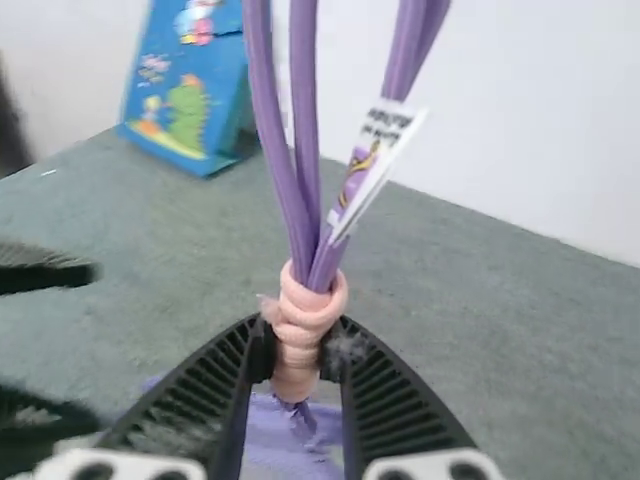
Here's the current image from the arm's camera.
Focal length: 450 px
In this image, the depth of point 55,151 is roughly 110.6 cm.
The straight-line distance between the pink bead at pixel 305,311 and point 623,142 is 49.1 cm.
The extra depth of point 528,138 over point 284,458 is 17.4 cm.
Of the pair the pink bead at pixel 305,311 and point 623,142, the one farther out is point 623,142.
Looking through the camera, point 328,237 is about 9.6 cm away.
